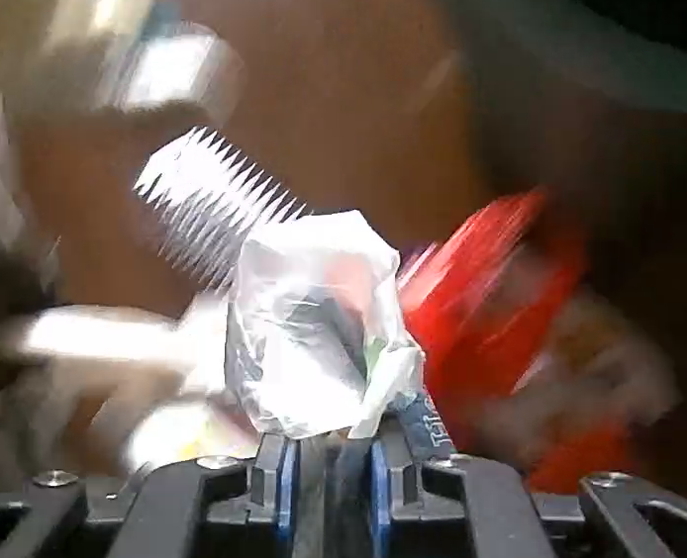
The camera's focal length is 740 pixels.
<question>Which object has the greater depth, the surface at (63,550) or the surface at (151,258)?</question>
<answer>the surface at (151,258)</answer>
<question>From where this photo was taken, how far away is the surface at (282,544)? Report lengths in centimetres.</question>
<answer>about 9.7 centimeters</answer>
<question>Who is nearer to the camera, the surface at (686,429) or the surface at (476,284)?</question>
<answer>the surface at (476,284)</answer>
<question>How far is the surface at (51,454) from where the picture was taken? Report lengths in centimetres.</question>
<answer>about 32.0 centimeters</answer>
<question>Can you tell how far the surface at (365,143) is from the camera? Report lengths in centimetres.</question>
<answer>about 46.8 centimeters</answer>
